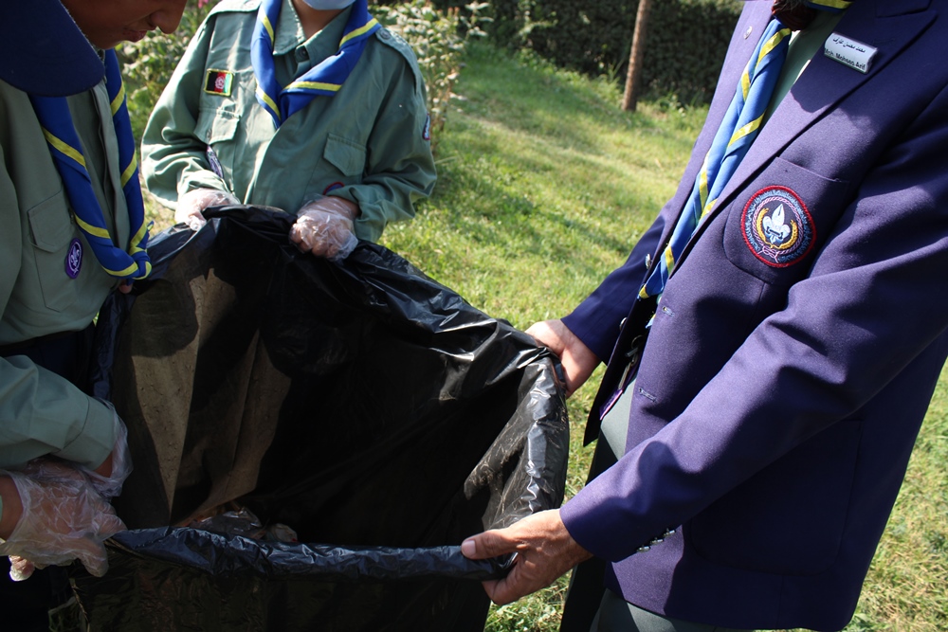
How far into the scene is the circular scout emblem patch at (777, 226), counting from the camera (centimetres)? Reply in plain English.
The range from the camera to the circular scout emblem patch at (777, 226) is 97.5 centimetres.

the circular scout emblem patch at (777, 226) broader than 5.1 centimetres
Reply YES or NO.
YES

